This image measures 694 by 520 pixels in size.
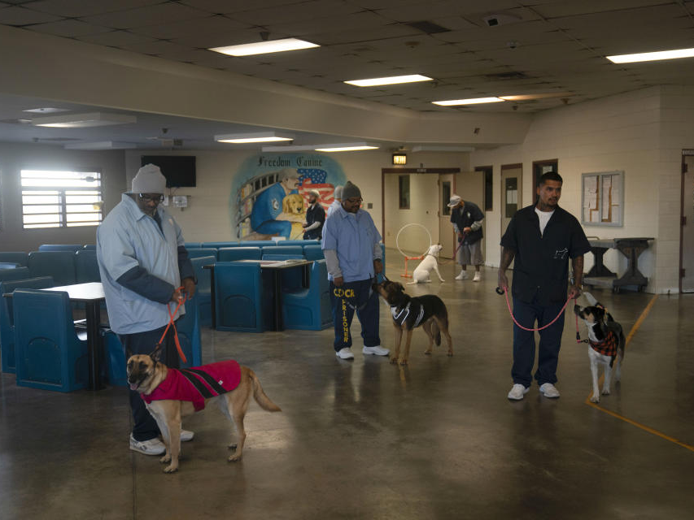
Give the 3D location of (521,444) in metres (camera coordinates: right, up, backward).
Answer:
(1.10, -1.16, -4.30)

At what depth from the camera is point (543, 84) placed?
1056 cm

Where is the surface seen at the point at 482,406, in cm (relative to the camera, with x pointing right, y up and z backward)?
(101, -110, -509)

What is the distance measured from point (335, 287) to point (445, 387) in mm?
1476

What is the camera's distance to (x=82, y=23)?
6751 millimetres

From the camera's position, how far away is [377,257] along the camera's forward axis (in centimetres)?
651

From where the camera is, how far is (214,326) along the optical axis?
827 cm

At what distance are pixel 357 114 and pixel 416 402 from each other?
821 centimetres

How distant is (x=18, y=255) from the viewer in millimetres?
9158

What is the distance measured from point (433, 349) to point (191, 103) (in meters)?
4.99

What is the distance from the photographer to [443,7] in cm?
626

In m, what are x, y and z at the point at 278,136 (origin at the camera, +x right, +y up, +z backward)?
(-1.28, 2.32, -12.93)

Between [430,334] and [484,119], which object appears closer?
[430,334]

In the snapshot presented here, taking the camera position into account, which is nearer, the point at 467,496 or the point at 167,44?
the point at 467,496

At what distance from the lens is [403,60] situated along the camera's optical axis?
8675mm

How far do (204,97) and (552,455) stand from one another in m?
7.26

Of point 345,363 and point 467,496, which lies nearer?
point 467,496

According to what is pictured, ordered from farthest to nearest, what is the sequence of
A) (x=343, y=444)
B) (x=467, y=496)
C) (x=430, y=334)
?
(x=430, y=334) > (x=343, y=444) > (x=467, y=496)

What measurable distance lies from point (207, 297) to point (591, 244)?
258 inches

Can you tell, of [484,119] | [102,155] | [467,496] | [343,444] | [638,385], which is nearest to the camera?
[467,496]

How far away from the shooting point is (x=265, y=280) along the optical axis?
8067 mm

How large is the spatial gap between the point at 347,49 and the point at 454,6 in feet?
6.57

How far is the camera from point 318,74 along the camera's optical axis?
31.6 feet
